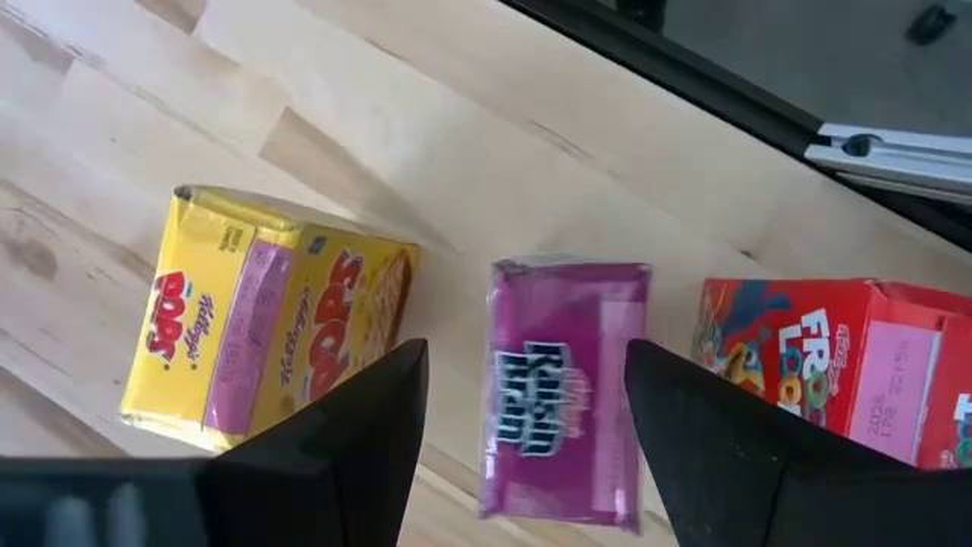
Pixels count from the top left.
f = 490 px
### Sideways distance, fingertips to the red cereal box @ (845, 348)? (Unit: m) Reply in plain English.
Roughly 0.083 meters to the right.

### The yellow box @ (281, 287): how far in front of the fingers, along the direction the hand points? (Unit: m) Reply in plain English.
Close to 0.035 meters.

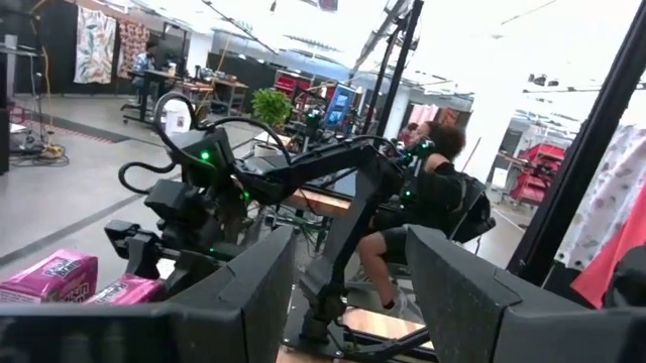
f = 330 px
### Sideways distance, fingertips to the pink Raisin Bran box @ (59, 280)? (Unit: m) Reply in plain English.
Roughly 0.264 meters to the left.

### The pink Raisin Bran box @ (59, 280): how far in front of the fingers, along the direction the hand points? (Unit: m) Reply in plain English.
Close to 0.161 meters.

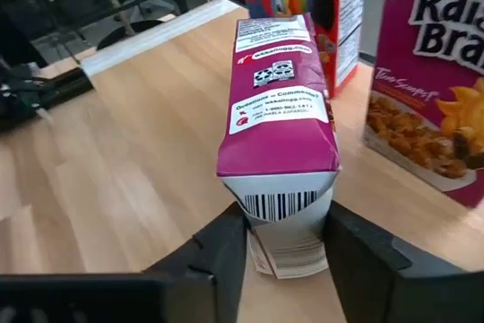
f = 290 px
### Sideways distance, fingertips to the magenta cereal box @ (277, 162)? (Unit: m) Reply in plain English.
Roughly 0.006 meters to the left.

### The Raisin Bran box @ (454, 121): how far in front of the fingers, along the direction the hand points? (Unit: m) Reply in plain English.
Close to 0.032 meters.

